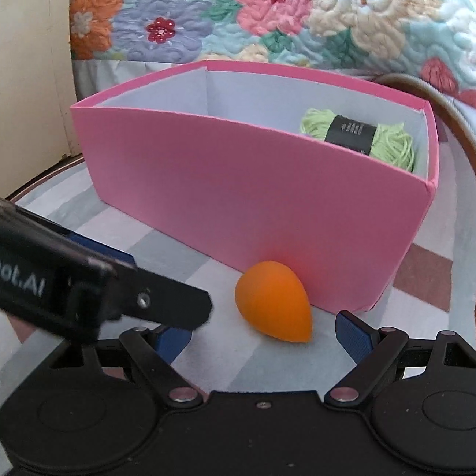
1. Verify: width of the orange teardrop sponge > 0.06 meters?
No
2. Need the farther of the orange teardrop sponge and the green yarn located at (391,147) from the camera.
The green yarn
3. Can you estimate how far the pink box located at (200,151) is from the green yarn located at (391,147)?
0.166 meters
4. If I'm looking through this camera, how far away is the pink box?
0.136 meters
